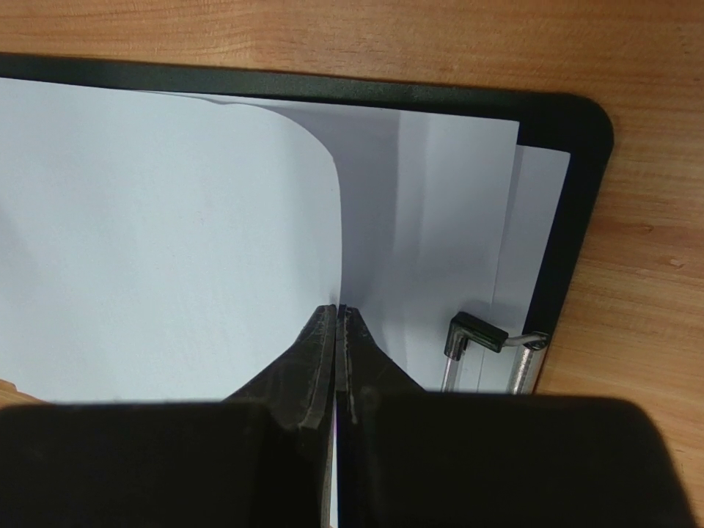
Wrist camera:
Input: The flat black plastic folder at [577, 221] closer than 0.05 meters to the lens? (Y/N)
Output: N
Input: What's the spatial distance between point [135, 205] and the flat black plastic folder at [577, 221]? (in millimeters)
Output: 145
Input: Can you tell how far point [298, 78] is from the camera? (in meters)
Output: 0.121
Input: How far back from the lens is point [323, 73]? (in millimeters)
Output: 119
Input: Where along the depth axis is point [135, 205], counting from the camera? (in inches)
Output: 6.7
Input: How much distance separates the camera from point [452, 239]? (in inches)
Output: 5.1
